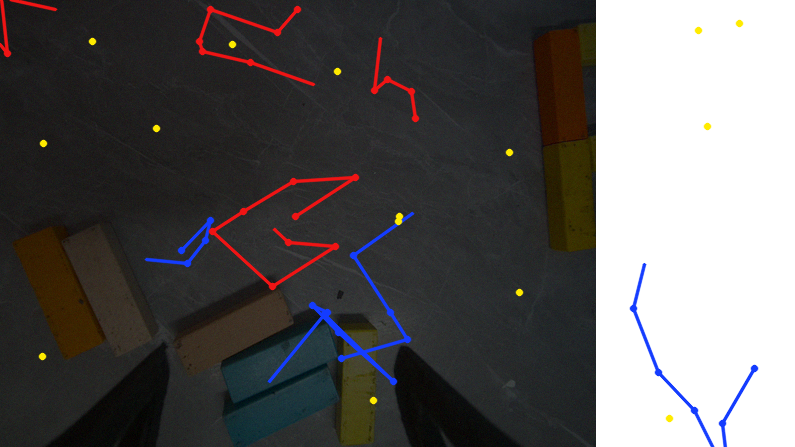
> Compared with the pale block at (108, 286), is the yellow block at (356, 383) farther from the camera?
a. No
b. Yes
b. Yes
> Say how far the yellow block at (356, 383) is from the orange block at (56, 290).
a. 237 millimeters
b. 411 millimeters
a. 237 millimeters
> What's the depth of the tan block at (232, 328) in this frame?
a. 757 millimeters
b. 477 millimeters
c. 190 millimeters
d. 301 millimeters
c. 190 millimeters
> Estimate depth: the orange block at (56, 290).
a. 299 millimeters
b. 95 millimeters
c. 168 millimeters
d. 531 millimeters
c. 168 millimeters
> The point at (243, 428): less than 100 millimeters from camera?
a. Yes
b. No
b. No
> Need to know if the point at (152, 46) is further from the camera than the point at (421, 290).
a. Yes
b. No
b. No
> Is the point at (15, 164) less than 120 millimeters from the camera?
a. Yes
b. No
b. No
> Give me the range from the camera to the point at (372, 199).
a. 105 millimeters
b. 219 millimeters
b. 219 millimeters
